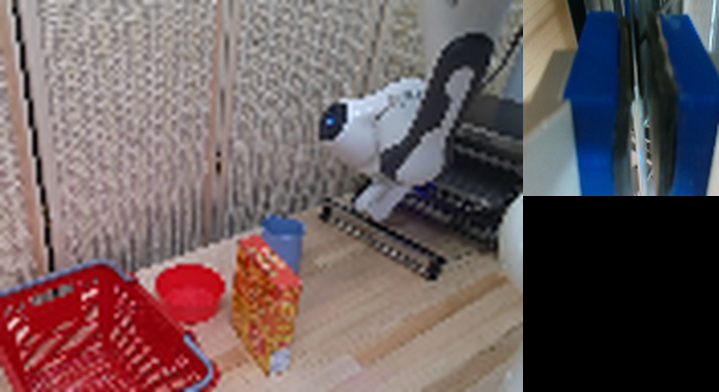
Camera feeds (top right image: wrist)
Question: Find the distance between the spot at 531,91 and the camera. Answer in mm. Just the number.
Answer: 154

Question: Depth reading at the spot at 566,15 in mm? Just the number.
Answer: 167

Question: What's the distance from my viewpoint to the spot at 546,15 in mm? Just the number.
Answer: 153

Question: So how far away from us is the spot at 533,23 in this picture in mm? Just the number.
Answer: 146

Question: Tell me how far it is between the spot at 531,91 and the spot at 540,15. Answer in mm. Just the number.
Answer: 37

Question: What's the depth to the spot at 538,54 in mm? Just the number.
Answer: 154

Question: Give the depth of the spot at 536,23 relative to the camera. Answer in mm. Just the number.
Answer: 148

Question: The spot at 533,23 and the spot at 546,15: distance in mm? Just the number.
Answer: 10

